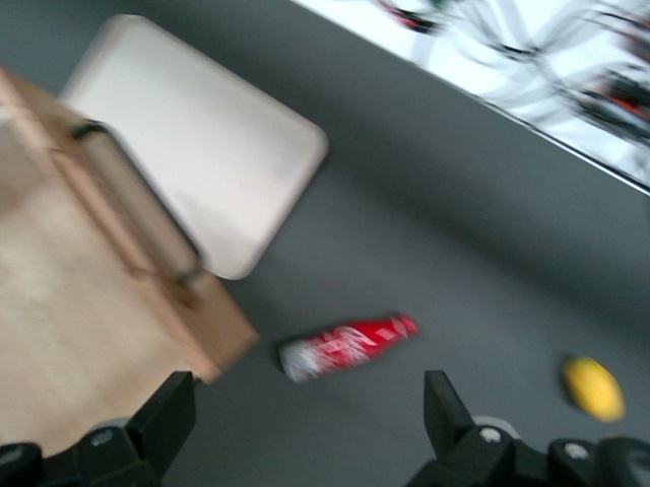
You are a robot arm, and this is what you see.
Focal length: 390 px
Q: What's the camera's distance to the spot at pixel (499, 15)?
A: Approximately 583 mm.
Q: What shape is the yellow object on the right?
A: Rounded oval
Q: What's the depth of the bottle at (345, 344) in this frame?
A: Approximately 557 mm.
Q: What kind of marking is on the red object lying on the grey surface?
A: White lettering or logo-like marks
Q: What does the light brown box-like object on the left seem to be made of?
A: It seems to be made of wood.
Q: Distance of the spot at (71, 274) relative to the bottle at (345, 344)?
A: Approximately 349 mm.
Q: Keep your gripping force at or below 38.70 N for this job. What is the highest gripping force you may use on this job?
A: The highest gripping force I may use is 38.70 N.
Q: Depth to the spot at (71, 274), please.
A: Approximately 345 mm.
